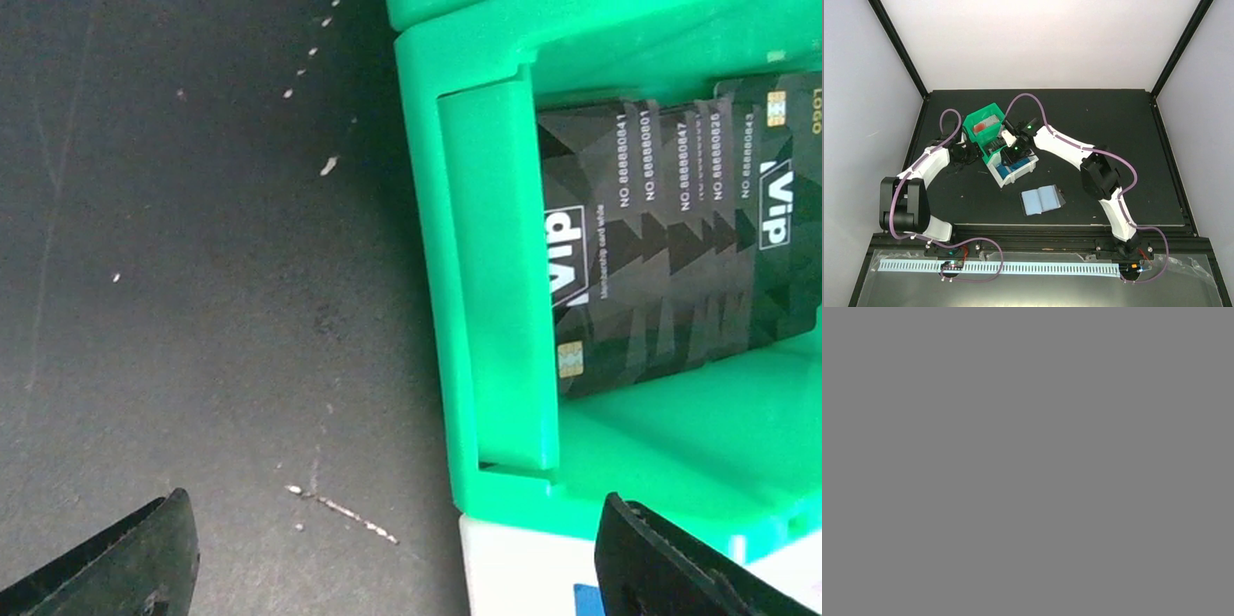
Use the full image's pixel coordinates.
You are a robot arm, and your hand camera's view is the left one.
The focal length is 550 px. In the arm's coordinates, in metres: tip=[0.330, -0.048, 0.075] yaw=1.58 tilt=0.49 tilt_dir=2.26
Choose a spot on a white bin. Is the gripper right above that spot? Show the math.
White bin: pixel (519, 601)
Going straight down, the gripper lands at: (308, 420)
Offset right in the picture ≈ 0.047 m
Offset up in the picture ≈ -0.043 m
Picture right, in the arm's axes = (cos(yaw), sin(yaw)) = (cos(1.58), sin(1.58)) = (-0.009, 1.000)
Picture up, in the arm's axes = (-sin(yaw), cos(yaw)) = (-1.000, -0.009)
Move = offset right · picture right + offset up · picture up = 0.047 · (-0.009, 1.000) + (-0.043) · (-1.000, -0.009) = (0.043, 0.047) m
Target = tip + move = (0.330, -0.048) + (0.043, 0.047) = (0.373, -0.001) m
Length of the move = √(0.043² + 0.047²) = 0.064 m
Lined up (within 0.02 m)? 0.064 ≥ 0.02, so no
